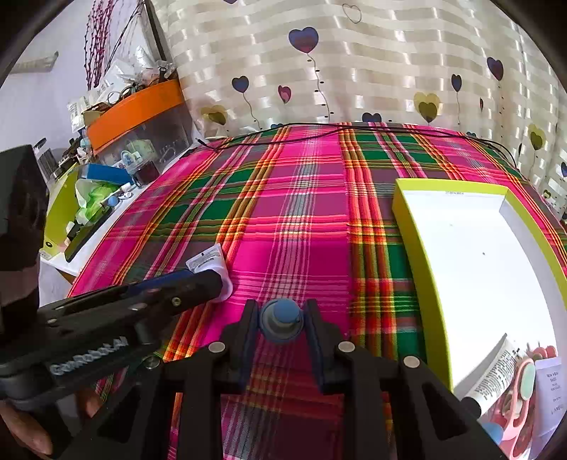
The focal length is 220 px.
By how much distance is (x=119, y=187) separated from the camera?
1.405 ft

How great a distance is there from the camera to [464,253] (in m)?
0.133

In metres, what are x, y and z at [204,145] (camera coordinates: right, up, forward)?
(-0.202, 0.271, 0.500)

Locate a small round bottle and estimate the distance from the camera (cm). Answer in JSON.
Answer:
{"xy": [282, 320], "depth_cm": 10.0}

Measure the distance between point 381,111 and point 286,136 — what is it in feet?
0.752

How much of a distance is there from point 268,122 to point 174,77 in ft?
0.957

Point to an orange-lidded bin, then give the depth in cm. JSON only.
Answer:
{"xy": [138, 117], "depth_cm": 34.3}

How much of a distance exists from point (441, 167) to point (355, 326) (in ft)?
0.850

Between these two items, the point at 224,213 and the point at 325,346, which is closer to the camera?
the point at 325,346

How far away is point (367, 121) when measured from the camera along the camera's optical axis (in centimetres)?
39.6

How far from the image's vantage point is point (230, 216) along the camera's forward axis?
9.27 inches

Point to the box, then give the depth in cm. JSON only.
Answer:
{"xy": [411, 226], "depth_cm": 13.4}

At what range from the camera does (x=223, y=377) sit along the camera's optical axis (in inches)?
2.51

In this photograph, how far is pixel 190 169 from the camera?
389mm

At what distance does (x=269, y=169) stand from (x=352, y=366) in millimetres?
282

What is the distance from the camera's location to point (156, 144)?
0.435 meters

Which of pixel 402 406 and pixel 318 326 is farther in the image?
pixel 318 326

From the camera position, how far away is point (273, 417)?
0.317 ft

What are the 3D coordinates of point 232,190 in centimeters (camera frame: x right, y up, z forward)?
(-6.5, 7.7, 27.7)

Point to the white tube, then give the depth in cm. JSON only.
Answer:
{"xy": [209, 262], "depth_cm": 16.8}

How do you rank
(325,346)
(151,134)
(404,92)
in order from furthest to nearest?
1. (151,134)
2. (404,92)
3. (325,346)
